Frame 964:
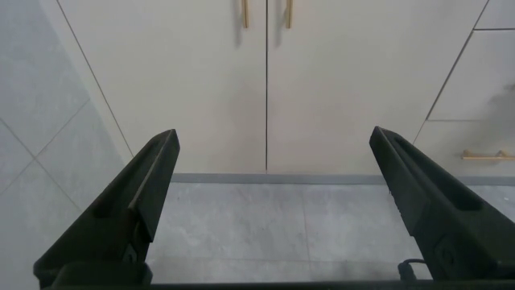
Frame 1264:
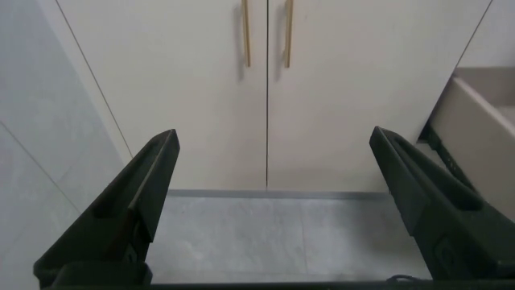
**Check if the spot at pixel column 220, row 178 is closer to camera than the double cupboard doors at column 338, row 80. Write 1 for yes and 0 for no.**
0

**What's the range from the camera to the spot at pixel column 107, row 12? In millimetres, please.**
499

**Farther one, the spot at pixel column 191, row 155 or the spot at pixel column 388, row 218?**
spot at pixel column 388, row 218

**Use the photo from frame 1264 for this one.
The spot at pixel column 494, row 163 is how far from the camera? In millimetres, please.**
461

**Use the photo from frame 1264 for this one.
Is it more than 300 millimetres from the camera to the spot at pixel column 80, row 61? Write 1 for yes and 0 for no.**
1

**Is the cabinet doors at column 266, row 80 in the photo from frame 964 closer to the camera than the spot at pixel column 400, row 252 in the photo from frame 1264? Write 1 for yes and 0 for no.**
1

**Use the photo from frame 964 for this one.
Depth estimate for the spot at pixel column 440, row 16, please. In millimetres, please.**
485

